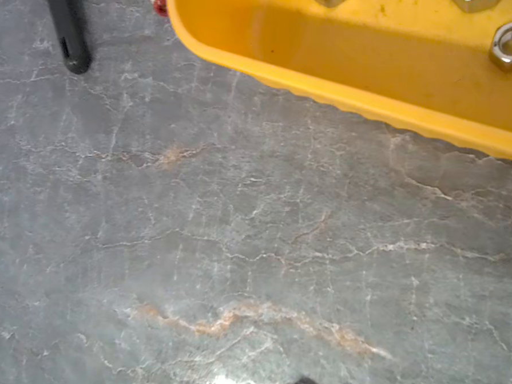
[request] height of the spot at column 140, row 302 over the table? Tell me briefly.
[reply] Its height is 0.00 m.
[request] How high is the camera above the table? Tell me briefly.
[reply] The camera is at 0.20 m.
